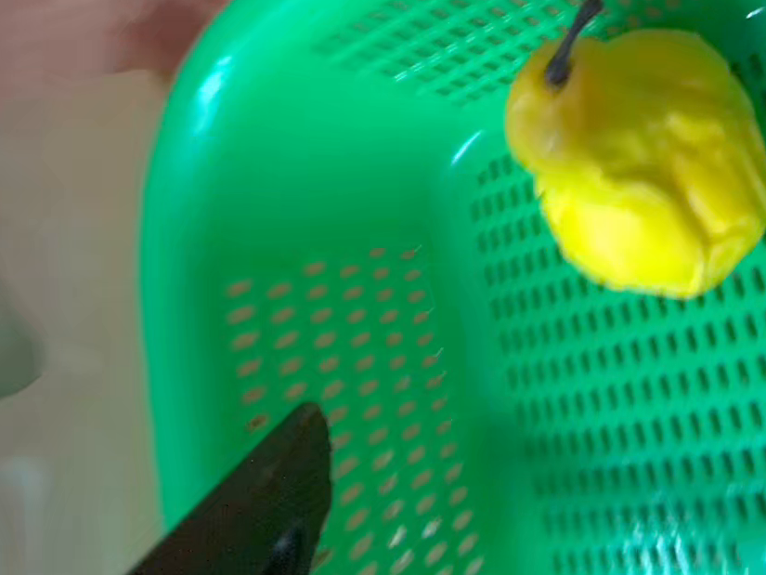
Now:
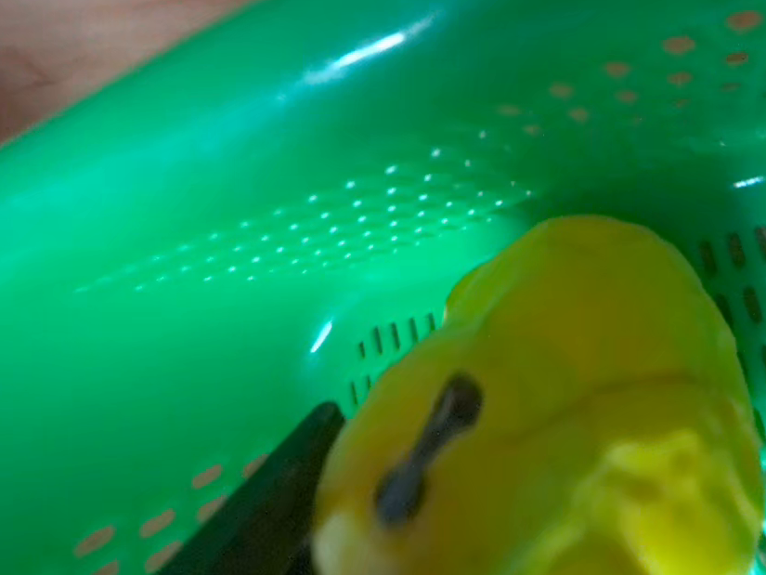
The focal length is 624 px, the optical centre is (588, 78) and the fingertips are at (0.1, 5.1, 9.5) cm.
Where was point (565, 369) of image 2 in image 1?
[642, 64]
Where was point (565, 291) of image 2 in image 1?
[645, 44]
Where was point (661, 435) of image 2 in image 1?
[700, 119]
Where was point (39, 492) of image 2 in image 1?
[285, 223]
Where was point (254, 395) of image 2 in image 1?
[407, 199]
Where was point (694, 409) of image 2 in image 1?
[722, 114]
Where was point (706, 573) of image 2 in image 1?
[731, 214]
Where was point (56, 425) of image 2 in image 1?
[296, 180]
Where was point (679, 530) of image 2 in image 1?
[712, 181]
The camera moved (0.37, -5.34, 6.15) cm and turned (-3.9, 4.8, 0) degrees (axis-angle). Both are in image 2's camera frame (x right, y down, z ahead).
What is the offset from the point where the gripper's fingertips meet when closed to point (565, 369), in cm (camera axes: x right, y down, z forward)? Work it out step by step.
Match in image 1: (642, 64)
Lens distortion: small
With the camera's turn undone = (642, 64) rotated by (3.9, -4.8, 0) degrees = (590, 21)
Parallax in y = 21 - 369 = -348 px
Pixels from centre = 21 - 78 = -57 px
Depth = (focal length * move down - pixels from centre * move ahead) / parallax = (624 * (-5.34) - (-57) * 6.15) / (-348) = (-3332.16 - (-350.55)) / (-348) = -2981.61 / (-348) = 8.6 cm
Right of the camera ~ -0.3 cm
Down from the camera ~ 3.7 cm
From the fingertips = (right, down, depth) - fingertips = (-0.3, 3.7, 8.6) - (0.1, 5.1, 9.5) = (-0.4, -1.4, -0.9) cm
Between the fingers? maybe
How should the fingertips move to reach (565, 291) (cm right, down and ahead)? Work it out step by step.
Match in image 1: (645, 44)
Lens distortion: small
With the camera's turn undone = (645, 44) rotated by (3.9, -4.8, 0) degrees = (593, 1)
Parallax in y = 1 - 291 = -290 px
Pixels from centre = 1 - 78 = -77 px
Depth = (focal length * move down - pixels from centre * move ahead) / parallax = (624 * (-5.34) - (-77) * 6.15) / (-290) = (-3332.16 - (-473.55)) / (-290) = -2858.61 / (-290) = 9.9 cm
Right of the camera ~ -0.4 cm
Down from the camera ~ 3.1 cm
From the fingertips = (right, down, depth) - fingertips = (-0.4, 3.1, 9.9) - (0.1, 5.1, 9.5) = (-0.5, -2.0, 0.4) cm
Between the fingers? maybe
